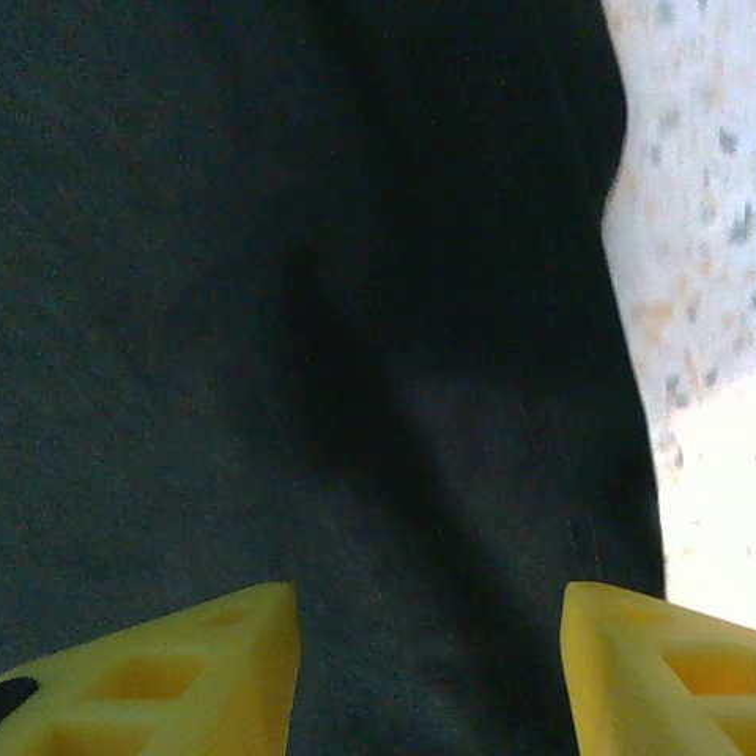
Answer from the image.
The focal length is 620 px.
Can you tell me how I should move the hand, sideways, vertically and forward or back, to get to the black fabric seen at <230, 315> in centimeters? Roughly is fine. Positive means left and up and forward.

(+4, +3, +4)

